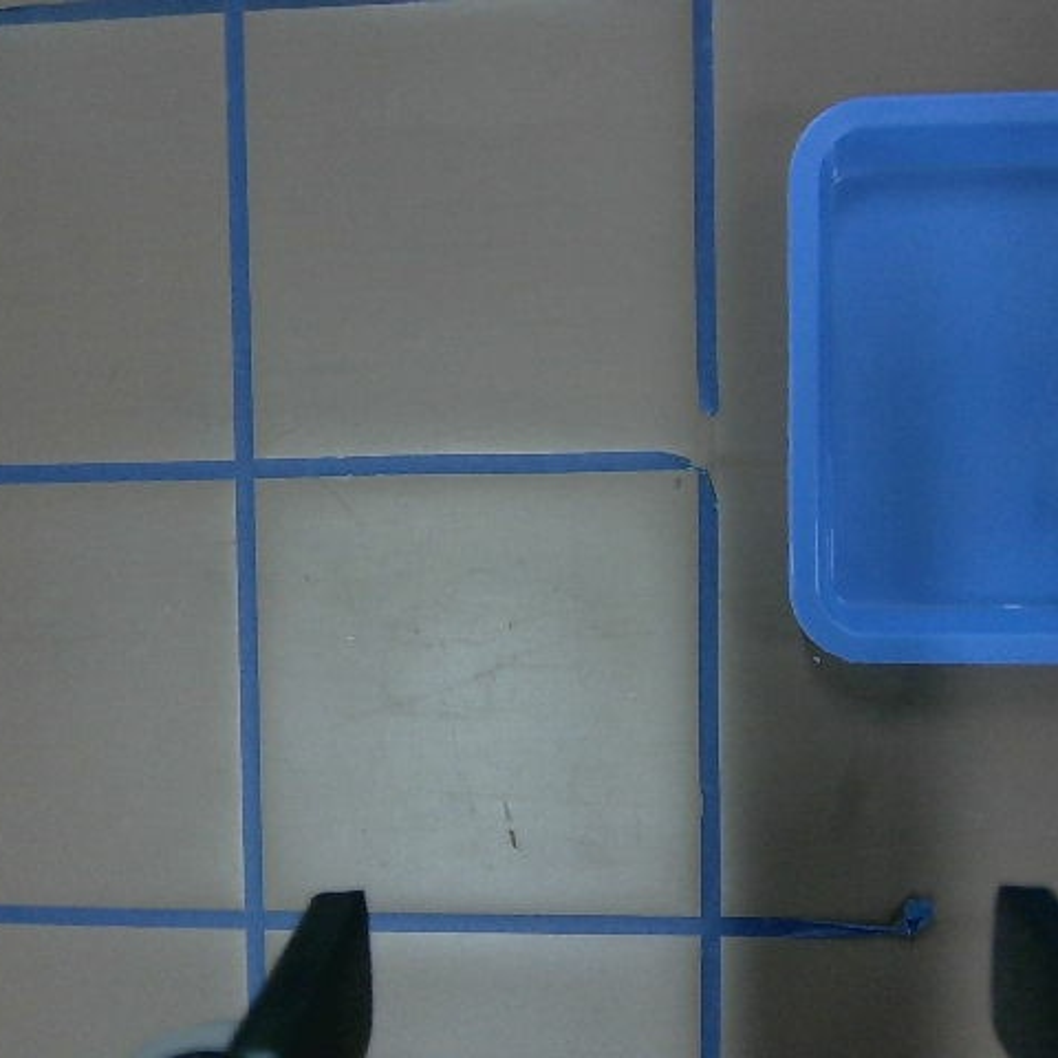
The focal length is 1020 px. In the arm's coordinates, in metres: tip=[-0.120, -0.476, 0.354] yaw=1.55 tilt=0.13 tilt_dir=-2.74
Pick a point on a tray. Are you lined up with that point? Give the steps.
Tray: at (1021, 265)
Going straight down, the gripper lands at: (678, 651)
Offset right in the image ≈ 0.174 m
Offset up in the image ≈ 0.189 m
Image right, in the arm's axes = (cos(yaw), sin(yaw)) = (cos(1.55), sin(1.55)) = (0.021, 1.000)
Image up, in the arm's axes = (-sin(yaw), cos(yaw)) = (-1.000, 0.021)
Move = offset right × image right + offset up × image up = 0.174 × (0.021, 1.000) + 0.189 × (-1.000, 0.021) = (-0.185, 0.178) m
New position = tip + move = (-0.120, -0.476) + (-0.185, 0.178) = (-0.305, -0.298) m
Distance to move = √((-0.185)² + 0.178²) = 0.257 m
Lined up (within 0.02 m)? 0.257 ≥ 0.02, so no
